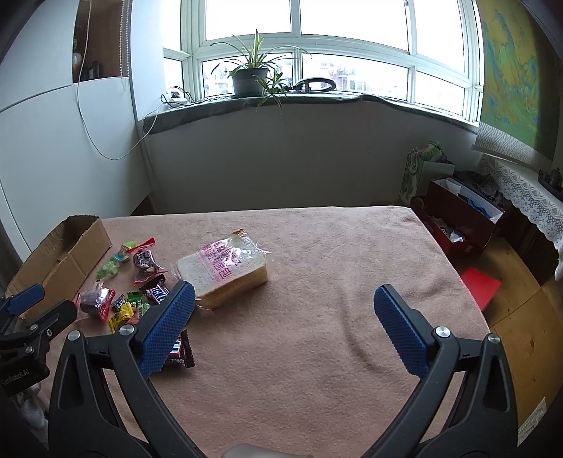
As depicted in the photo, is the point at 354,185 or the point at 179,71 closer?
the point at 354,185

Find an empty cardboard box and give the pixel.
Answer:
(70, 247)

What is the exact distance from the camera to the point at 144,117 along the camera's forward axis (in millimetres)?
658

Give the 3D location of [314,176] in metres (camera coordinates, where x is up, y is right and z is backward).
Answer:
(0.176, 0.118, -0.814)

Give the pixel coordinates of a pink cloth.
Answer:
(334, 282)

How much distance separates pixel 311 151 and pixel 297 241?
521 mm

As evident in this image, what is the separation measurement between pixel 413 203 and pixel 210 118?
84.3 cm

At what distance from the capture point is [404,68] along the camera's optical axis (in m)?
1.14

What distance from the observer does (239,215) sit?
39.1 centimetres

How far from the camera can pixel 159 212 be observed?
890mm

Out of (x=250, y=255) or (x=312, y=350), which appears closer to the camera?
(x=312, y=350)

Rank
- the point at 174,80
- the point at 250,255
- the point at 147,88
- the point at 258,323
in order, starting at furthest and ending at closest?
1. the point at 174,80
2. the point at 147,88
3. the point at 250,255
4. the point at 258,323

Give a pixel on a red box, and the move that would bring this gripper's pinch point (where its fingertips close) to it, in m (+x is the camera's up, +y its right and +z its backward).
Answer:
(461, 218), offset (0.049, 0.597, -0.417)

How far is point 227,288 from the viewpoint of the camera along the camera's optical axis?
0.738 ft

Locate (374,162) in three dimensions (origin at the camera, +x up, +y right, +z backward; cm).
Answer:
(23.8, 36.4, -79.1)

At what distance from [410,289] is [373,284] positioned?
0.171 feet

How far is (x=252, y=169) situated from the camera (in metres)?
0.79

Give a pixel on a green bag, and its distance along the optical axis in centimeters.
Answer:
(419, 173), 71.3 centimeters

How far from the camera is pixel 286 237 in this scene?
33.6 centimetres

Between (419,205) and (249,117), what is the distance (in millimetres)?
716

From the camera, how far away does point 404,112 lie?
2.180ft
